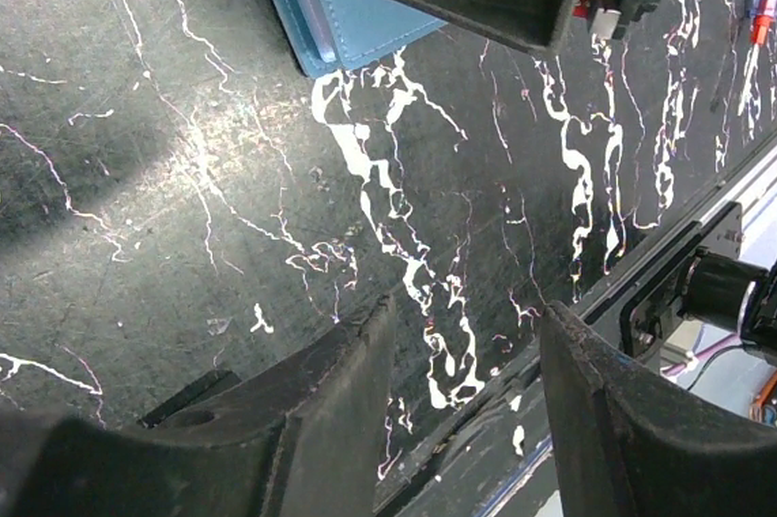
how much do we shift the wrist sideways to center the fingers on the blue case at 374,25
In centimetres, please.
For the blue case at 374,25: 3.5 cm to the left.
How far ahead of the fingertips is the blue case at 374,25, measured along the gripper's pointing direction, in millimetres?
122 mm ahead.
